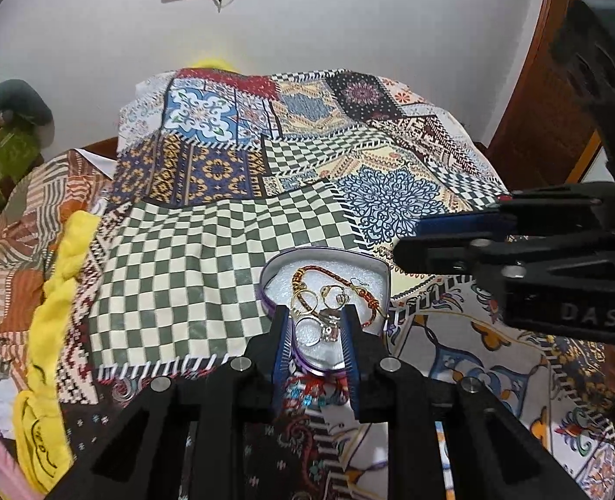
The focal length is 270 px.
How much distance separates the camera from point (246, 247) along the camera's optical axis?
241 millimetres

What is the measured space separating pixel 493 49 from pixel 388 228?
1.99 m

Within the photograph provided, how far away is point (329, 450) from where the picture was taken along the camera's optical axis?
0.460ft

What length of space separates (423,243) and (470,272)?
2.8 centimetres

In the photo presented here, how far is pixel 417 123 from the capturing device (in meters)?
0.54

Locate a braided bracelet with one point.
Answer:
(362,295)

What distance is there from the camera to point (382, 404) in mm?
66

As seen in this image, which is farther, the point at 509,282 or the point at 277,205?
the point at 277,205

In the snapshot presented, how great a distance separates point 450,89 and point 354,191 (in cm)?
172.2

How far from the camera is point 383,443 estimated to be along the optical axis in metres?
0.13

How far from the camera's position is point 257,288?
22.4 centimetres

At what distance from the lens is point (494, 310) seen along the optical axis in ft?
0.59

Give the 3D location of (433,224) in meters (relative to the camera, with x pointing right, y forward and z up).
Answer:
(0.070, 0.137, 0.014)

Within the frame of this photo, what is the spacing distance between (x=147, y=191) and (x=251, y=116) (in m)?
0.25

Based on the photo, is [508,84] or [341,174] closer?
[341,174]

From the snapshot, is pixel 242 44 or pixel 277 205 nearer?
pixel 277 205

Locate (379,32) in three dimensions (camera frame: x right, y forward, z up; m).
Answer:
(0.360, 1.010, 1.124)

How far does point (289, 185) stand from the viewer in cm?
34.2
